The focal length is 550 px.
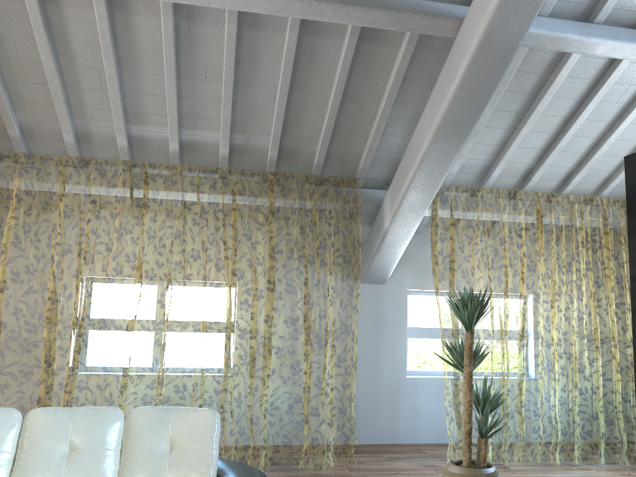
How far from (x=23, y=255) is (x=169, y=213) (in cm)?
275

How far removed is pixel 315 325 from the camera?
10.1 m

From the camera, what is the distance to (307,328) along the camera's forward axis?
1464 centimetres

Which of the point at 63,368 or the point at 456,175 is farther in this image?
the point at 63,368

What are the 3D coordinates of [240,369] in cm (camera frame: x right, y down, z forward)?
(-142, 239, 1005)

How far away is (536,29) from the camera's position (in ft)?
12.3

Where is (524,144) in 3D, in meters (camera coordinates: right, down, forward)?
(1.89, -0.86, 5.04)

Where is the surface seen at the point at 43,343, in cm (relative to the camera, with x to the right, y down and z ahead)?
(-543, 207, 1091)

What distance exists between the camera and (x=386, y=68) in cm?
424

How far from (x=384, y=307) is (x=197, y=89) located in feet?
9.77

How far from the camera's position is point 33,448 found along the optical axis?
262 centimetres

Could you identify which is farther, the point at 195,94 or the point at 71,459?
the point at 195,94

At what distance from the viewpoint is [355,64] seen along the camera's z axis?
420 centimetres

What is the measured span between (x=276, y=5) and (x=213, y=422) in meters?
2.51

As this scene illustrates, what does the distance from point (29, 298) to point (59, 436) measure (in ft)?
27.7

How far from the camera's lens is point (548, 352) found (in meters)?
11.3

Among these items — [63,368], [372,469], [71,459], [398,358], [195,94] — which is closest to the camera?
[71,459]

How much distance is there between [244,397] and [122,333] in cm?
253

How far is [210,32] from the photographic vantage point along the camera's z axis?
390 cm

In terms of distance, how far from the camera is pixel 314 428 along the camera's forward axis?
962cm

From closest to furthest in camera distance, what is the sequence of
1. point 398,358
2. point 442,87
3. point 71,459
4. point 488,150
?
point 71,459 → point 442,87 → point 488,150 → point 398,358

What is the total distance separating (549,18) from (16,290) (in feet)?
32.2

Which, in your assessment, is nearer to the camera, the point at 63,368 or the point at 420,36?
the point at 420,36
